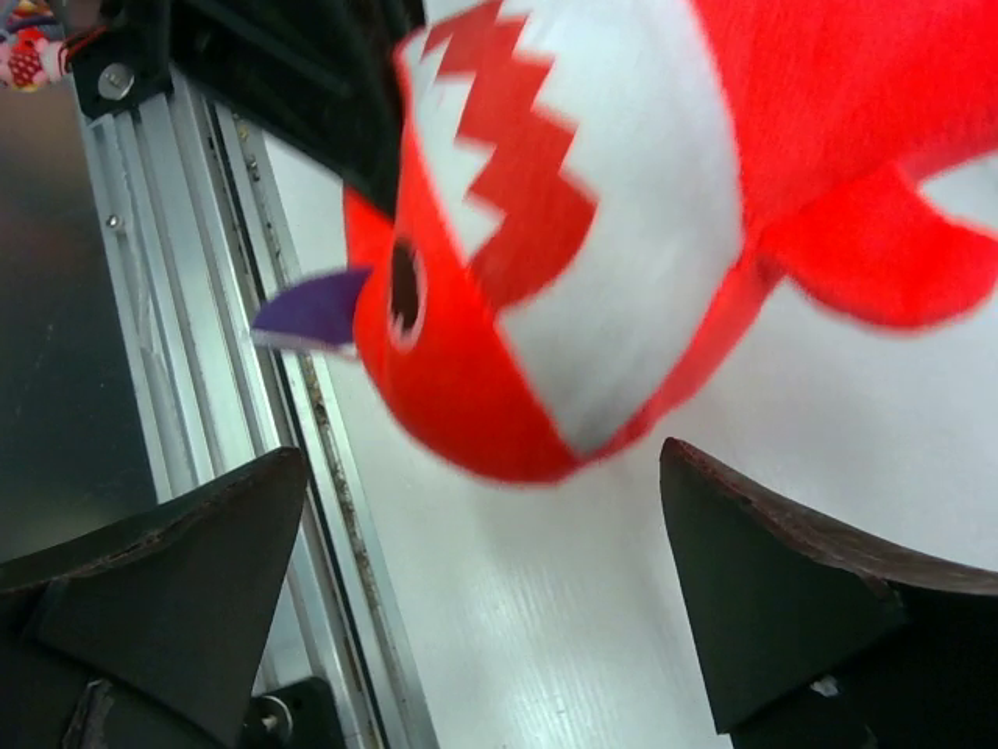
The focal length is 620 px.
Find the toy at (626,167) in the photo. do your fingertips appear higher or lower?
lower

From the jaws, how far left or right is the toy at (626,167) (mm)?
right: 28

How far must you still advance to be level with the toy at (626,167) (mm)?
22

